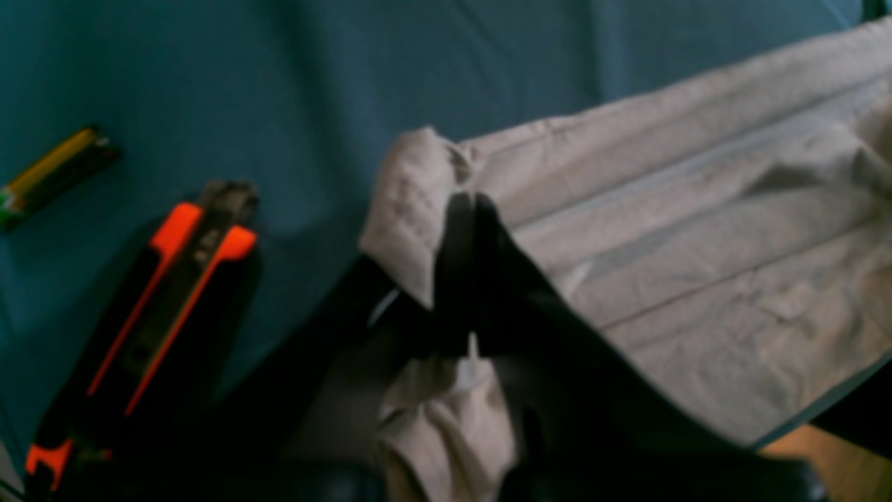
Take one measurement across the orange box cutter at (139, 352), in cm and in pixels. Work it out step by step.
Actual size ~ 12.4 cm
Edge pixels: (72, 468), (240, 182)
Size in the image = sqrt((240 - 72)**2 + (468 - 182)**2) = 332 px
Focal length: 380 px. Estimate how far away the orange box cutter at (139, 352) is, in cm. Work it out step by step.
Distance = focal length * actual size / size in the image = 380 * 12.4 / 332 = 14.2 cm
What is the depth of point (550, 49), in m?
0.188
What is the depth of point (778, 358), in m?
0.240
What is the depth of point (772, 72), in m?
0.214
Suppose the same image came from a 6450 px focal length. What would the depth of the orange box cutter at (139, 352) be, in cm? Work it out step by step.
Distance = focal length * actual size / size in the image = 6450 * 12.4 / 332 = 240.9 cm
